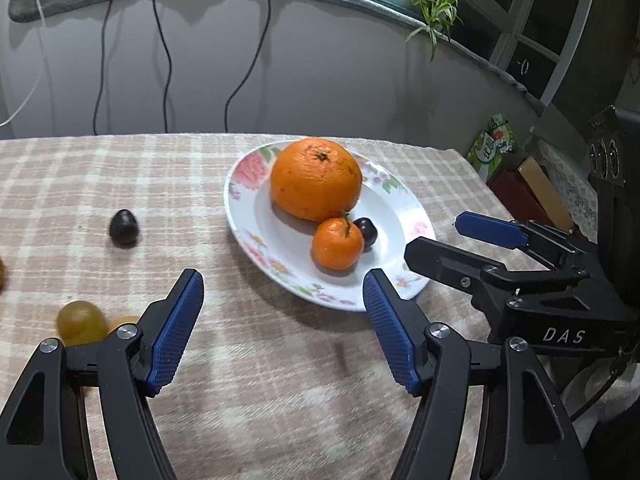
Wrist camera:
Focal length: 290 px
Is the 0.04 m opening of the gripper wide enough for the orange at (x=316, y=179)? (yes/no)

no

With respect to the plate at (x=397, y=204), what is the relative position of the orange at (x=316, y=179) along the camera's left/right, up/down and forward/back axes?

left 0.084 m, up 0.019 m, back 0.055 m

